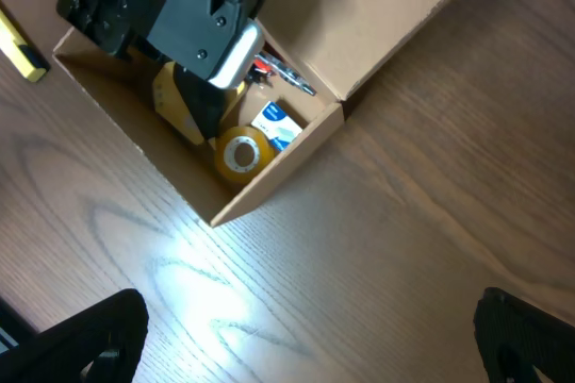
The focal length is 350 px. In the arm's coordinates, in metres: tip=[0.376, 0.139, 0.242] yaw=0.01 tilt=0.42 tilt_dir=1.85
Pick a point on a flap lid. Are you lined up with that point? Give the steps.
Flap lid: at (341, 36)
Going straight down, the gripper lands at: (336, 219)
Offset right in the picture ~ 0.006 m
Offset up in the picture ~ 0.136 m
Picture right, in the arm's axes = (cos(yaw), sin(yaw)) = (cos(0.01), sin(0.01)) = (1.000, 0.010)
Picture up, in the arm's axes = (-sin(yaw), cos(yaw)) = (-0.010, 1.000)
Move = offset right * picture right + offset up * picture up = 0.006 * (1.000, 0.010) + 0.136 * (-0.010, 1.000) = (0.005, 0.136) m
Target = tip + move = (0.376, 0.139) + (0.005, 0.136) = (0.381, 0.275) m
Length of the move = sqrt(0.005**2 + 0.136**2) = 0.136 m
Lined up (within 0.02 m)? 0.136 >= 0.02, so no
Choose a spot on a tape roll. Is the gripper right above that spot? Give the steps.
Tape roll: at (241, 136)
Going straight down, the gripper lands at: (336, 219)
Offset right in the picture ~ -0.091 m
Offset up in the picture ~ 0.080 m
Picture right, in the arm's axes = (cos(yaw), sin(yaw)) = (cos(0.01), sin(0.01)) = (1.000, 0.010)
Picture up, in the arm's axes = (-sin(yaw), cos(yaw)) = (-0.010, 1.000)
Move = offset right * picture right + offset up * picture up = -0.091 * (1.000, 0.010) + 0.080 * (-0.010, 1.000) = (-0.092, 0.079) m
Target = tip + move = (0.376, 0.139) + (-0.092, 0.079) = (0.284, 0.218) m
Length of the move = sqrt((-0.092)**2 + 0.079**2) = 0.121 m
Lined up (within 0.02 m)? 0.121 >= 0.02, so no
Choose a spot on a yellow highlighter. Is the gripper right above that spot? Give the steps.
Yellow highlighter: at (21, 56)
Going straight down, the gripper lands at: (336, 219)
Offset right in the picture ~ -0.336 m
Offset up in the picture ~ 0.169 m
Picture right, in the arm's axes = (cos(yaw), sin(yaw)) = (cos(0.01), sin(0.01)) = (1.000, 0.010)
Picture up, in the arm's axes = (-sin(yaw), cos(yaw)) = (-0.010, 1.000)
Move = offset right * picture right + offset up * picture up = -0.336 * (1.000, 0.010) + 0.169 * (-0.010, 1.000) = (-0.338, 0.166) m
Target = tip + move = (0.376, 0.139) + (-0.338, 0.166) = (0.038, 0.305) m
Length of the move = sqrt((-0.338)**2 + 0.166**2) = 0.377 m
Lined up (within 0.02 m)? 0.377 >= 0.02, so no
